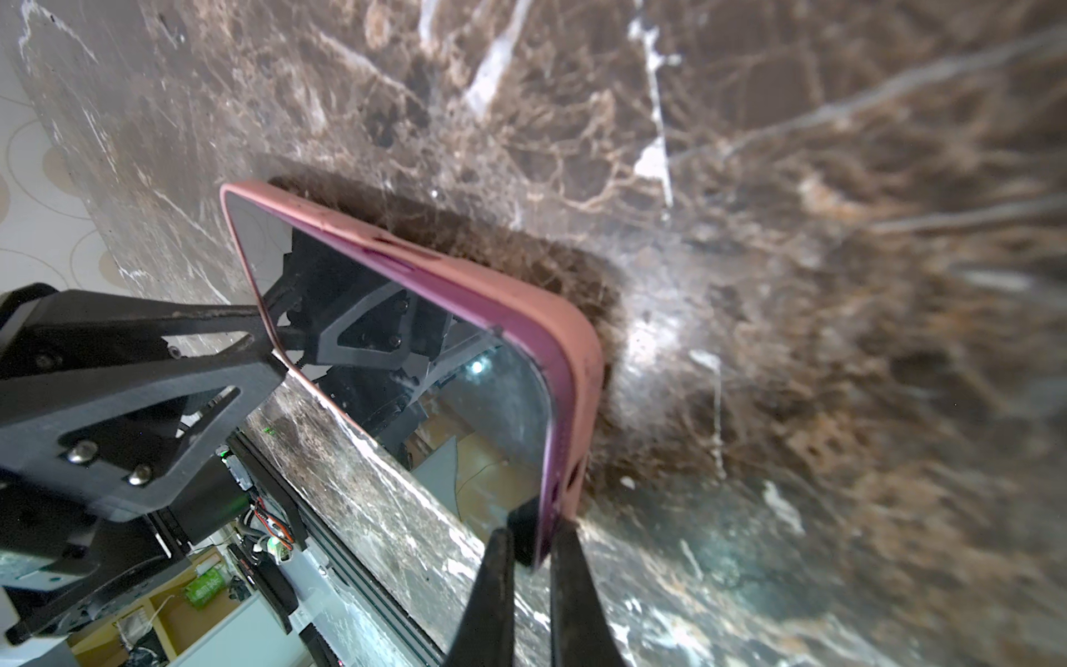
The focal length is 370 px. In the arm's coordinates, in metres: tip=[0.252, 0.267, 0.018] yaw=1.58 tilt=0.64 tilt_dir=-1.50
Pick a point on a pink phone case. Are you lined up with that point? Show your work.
Pink phone case: at (539, 323)
Going straight down, the gripper lands at: (529, 543)
Error right in the picture ~ 0.000 m
Error up in the picture ~ 0.057 m
Picture right, in the arm's axes = (cos(yaw), sin(yaw)) = (cos(1.58), sin(1.58)) = (-0.009, 1.000)
Picture up, in the arm's axes = (-sin(yaw), cos(yaw)) = (-1.000, -0.009)
Move = error right * picture right + error up * picture up = 0.000 * (-0.009, 1.000) + 0.057 * (-1.000, -0.009) = (-0.057, -0.001) m
Goal = tip + move = (0.252, 0.267) + (-0.057, -0.001) = (0.195, 0.266) m
Distance to move = sqrt((-0.057)**2 + (-0.001)**2) = 0.057 m
Lined up (within 0.02 m)? 0.057 >= 0.02, so no
